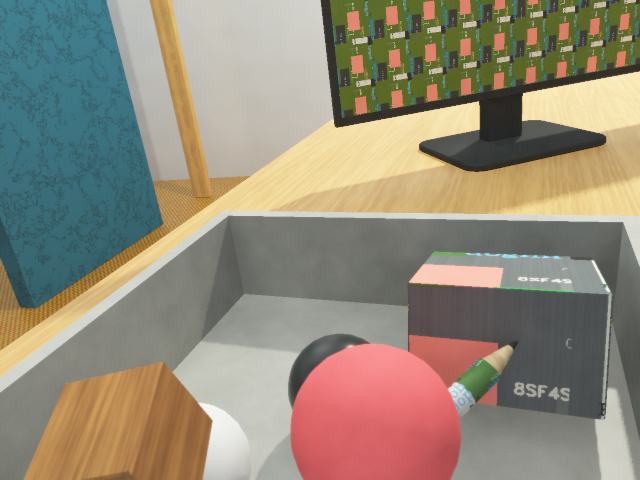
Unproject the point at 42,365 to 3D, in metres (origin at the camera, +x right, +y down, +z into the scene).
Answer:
(-0.138, 0.063, 0.267)

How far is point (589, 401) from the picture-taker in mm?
256

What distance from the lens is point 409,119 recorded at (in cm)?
103.8

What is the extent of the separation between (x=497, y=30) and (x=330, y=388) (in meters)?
0.658

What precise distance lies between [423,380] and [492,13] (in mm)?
642

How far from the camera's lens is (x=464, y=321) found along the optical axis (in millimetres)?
271

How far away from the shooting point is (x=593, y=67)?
77.6 cm

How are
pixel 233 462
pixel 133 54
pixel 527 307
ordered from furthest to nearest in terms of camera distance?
pixel 133 54 → pixel 527 307 → pixel 233 462

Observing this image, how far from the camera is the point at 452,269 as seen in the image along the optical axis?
0.991 feet

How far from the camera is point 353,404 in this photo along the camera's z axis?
187 millimetres

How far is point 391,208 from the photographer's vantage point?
2.003 ft

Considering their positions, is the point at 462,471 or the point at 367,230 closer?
the point at 462,471

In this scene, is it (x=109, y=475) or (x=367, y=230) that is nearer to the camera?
(x=109, y=475)

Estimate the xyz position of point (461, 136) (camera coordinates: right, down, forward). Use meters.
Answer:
(0.219, -0.160, 0.830)

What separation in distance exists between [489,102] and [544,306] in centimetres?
56.7

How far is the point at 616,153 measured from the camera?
69.4 cm

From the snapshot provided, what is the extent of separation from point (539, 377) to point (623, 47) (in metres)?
0.706
